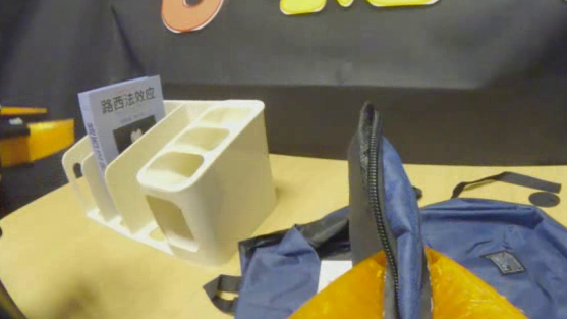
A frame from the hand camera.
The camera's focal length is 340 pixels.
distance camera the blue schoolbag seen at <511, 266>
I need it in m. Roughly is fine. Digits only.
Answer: 0.28
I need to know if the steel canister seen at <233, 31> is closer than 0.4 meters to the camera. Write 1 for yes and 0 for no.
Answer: not found
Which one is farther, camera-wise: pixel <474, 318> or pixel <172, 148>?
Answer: pixel <172, 148>
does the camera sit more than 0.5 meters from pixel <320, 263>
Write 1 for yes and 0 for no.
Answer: 0
